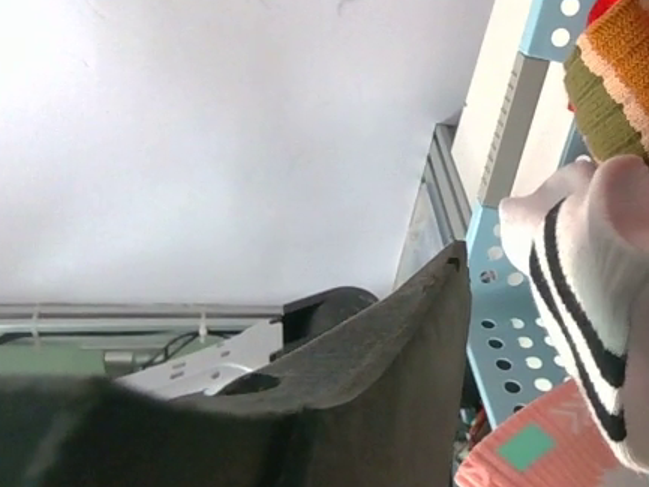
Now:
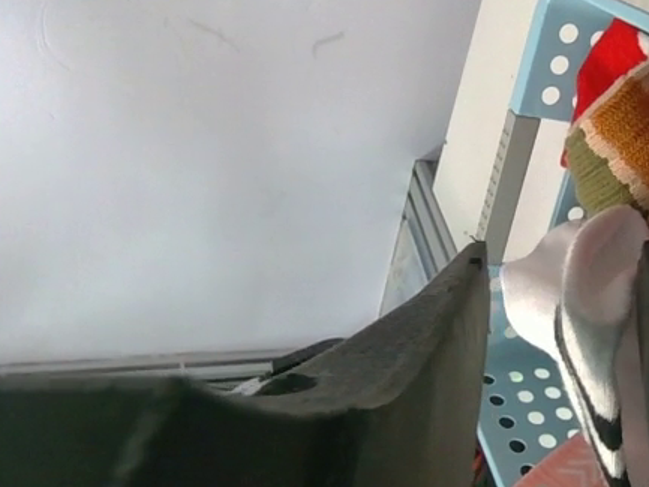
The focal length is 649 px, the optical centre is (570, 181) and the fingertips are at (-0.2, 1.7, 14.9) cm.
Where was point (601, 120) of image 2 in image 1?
[597, 35]
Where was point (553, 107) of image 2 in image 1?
[563, 49]
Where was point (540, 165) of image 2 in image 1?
[548, 108]
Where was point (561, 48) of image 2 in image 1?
out of view
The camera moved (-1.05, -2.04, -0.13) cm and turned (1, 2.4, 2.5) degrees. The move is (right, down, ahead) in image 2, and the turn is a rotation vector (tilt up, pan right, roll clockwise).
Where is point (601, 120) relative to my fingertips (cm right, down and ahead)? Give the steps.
In image 1: (597, 35)
Lens distortion: small
Without the rotation = (597, 35) rotated by (-1, -2.4, -2.5) degrees = (564, 47)
Shift in y = 47 - 120 = -73 px
Pixels from centre = 47 - 181 = -134 px
Depth = (focal length × move down - pixels from centre × move ahead) / shift = (649 × (-2.04) - (-134) × (-0.13)) / (-73) = (-1323.96 - 17.42) / (-73) = -1341.38 / (-73) = 18.4 cm
Right of the camera = (x - centre x) × depth / focal length = (601 - 570) × 18.4 / 649 = 0.9 cm
Down from the camera = (y - centre y) × depth / focal length = (120 - 181) × 18.4 / 649 = -1.7 cm
From the fingertips = (right, down, depth) - fingertips = (0.9, -1.7, 18.4) - (-0.2, 1.7, 14.9) = (1.1, -3.4, 3.5) cm
Between the fingers? no
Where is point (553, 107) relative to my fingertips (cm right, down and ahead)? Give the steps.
In image 1: (563, 49)
Lens distortion: small
Without the rotation = (563, 49) rotated by (-1, -2.4, -2.5) degrees = (530, 62)
Shift in y = 62 - 107 = -45 px
Pixels from centre = 62 - 181 = -119 px
Depth = (focal length × move down - pixels from centre × move ahead) / shift = (649 × (-2.04) - (-119) × (-0.13)) / (-45) = (-1323.96 - 15.47) / (-45) = -1339.43 / (-45) = 29.8 cm
Right of the camera = (x - centre x) × depth / focal length = (553 - 570) × 29.8 / 649 = -0.8 cm
Down from the camera = (y - centre y) × depth / focal length = (107 - 181) × 29.8 / 649 = -3.4 cm
From the fingertips = (right, down, depth) - fingertips = (-0.8, -3.4, 29.8) - (-0.2, 1.7, 14.9) = (-0.6, -5.1, 14.9) cm
Between the fingers? no
